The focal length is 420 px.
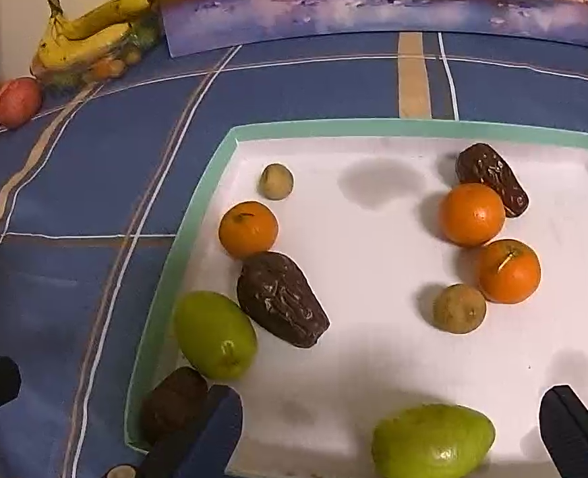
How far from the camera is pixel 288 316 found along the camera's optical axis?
20.1 cm

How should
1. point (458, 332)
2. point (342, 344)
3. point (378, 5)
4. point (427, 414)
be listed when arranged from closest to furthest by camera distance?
point (427, 414) → point (458, 332) → point (342, 344) → point (378, 5)

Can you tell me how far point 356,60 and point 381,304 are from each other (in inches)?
10.63

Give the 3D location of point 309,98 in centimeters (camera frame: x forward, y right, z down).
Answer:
(35.1, 0.9, -12.4)

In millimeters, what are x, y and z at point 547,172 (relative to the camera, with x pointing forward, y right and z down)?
(252, 178, -52)

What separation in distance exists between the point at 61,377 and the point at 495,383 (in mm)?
267

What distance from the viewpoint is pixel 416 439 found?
0.142 meters

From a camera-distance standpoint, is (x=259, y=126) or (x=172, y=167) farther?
(x=172, y=167)

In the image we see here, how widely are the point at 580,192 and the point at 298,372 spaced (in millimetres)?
223

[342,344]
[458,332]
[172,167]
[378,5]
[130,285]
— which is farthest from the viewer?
[378,5]

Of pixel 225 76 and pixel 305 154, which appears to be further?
pixel 225 76

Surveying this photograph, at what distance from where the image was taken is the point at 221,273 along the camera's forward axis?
255mm

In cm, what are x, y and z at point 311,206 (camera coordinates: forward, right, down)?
(27.2, 1.1, -2.1)

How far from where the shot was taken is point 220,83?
405mm

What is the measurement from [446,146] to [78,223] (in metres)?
0.303

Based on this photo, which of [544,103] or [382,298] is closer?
[382,298]

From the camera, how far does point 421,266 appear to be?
22.7 centimetres

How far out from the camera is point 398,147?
0.929 feet

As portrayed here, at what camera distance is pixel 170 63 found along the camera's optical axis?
0.481 meters

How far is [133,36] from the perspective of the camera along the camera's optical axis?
1.574ft

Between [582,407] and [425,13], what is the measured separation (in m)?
0.442

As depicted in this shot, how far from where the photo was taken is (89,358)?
241 millimetres

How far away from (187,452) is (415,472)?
0.334 ft
